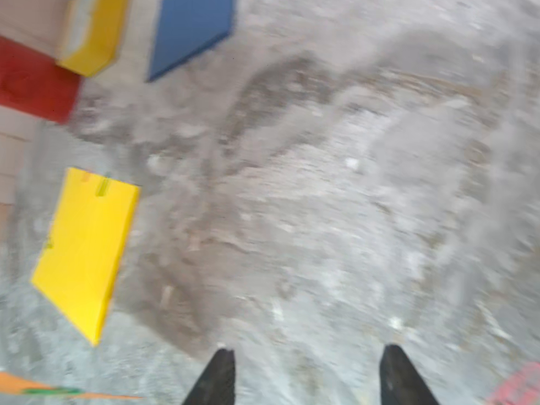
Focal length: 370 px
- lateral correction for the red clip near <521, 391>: right
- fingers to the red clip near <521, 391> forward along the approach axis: 0.033 meters
